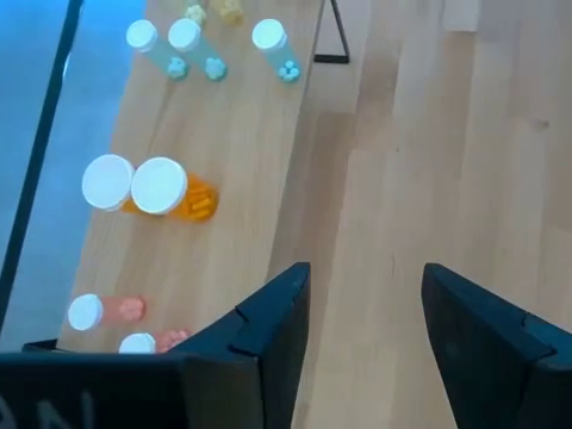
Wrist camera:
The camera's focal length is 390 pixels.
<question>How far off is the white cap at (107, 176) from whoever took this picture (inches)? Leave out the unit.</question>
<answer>12.3</answer>
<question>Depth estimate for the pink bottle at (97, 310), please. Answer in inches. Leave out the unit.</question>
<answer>11.9</answer>
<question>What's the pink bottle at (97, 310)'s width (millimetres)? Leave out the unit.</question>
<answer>24</answer>
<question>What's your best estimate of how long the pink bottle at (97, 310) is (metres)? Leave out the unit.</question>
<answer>0.061</answer>
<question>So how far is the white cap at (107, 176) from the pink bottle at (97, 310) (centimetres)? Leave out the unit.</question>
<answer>10.7</answer>
